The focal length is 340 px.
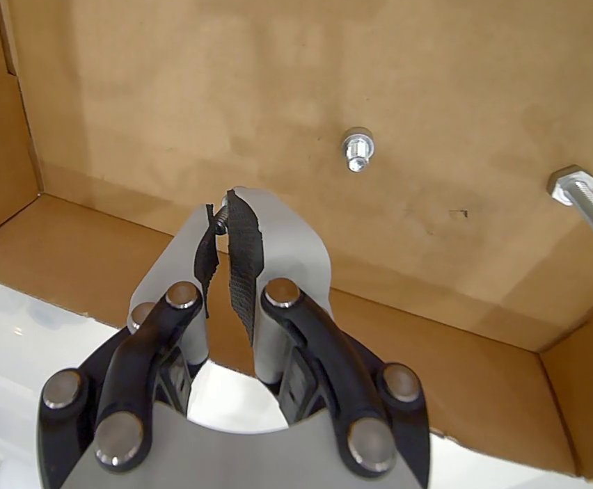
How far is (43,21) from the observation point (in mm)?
117

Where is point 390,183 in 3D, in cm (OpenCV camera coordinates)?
(3.8, -2.6, 14.6)

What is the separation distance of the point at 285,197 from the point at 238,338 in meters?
0.068

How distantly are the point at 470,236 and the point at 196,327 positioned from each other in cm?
12.8

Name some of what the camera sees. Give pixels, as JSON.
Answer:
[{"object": "small threaded bolt", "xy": [220, 219]}]

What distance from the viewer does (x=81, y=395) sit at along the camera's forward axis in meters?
0.065

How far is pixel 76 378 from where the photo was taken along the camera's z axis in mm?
67

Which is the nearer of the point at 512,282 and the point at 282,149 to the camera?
the point at 282,149

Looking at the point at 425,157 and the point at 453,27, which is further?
the point at 425,157

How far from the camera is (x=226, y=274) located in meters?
0.173

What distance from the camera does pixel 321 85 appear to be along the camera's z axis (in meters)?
0.123

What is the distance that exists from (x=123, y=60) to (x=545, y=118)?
163 mm

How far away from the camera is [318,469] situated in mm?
58

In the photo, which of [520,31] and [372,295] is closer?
[520,31]

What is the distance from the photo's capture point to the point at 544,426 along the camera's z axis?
0.172 metres

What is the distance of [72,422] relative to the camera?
0.060 m

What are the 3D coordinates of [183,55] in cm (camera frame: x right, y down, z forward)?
(-4.5, -7.4, 12.1)

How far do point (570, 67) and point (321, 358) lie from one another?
0.122 m
